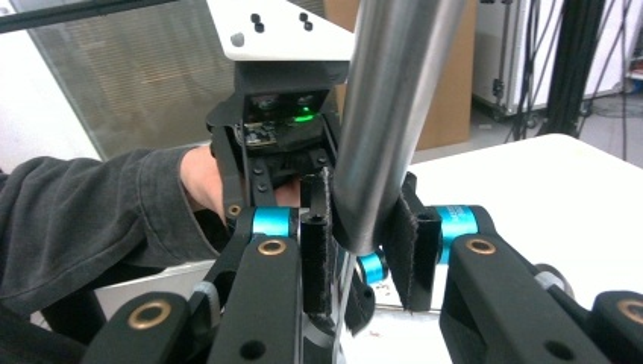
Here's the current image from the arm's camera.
1. The point at (499, 31) or the metal handle @ (395, 106), farther from camera?
I'd go with the point at (499, 31).
2. Please report the distance between the lens and the point at (566, 97). Answer in inches.
Approximately 46.3 in.
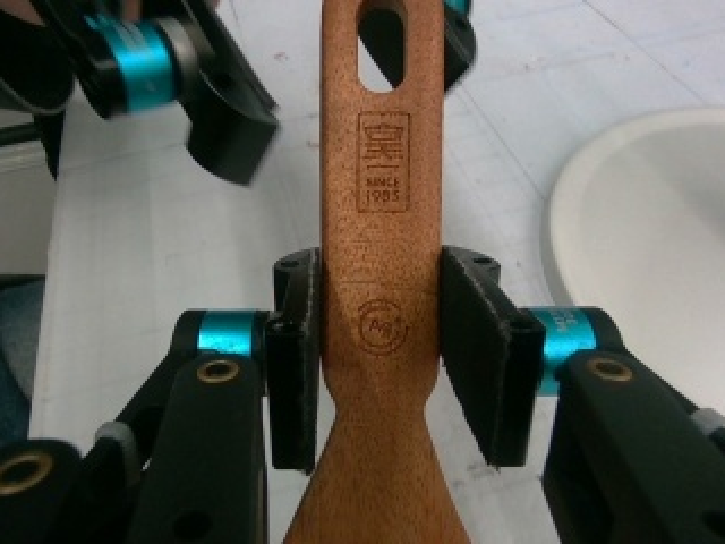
3. The point at (651, 350) or the point at (408, 293), farther from camera?
I'd go with the point at (651, 350).
4. Please report the distance between the lens and the wooden spatula @ (384, 298). Answer in inches.
Approximately 3.5 in.
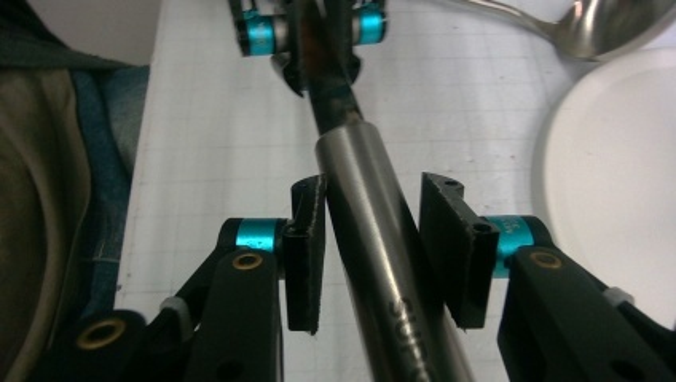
5. The handle @ (362, 183) or the point at (10, 182), farther from camera?
I'd go with the point at (10, 182).
6. Please report the distance between the lens and the point at (198, 279). Answer in inches.
Approximately 2.7 in.
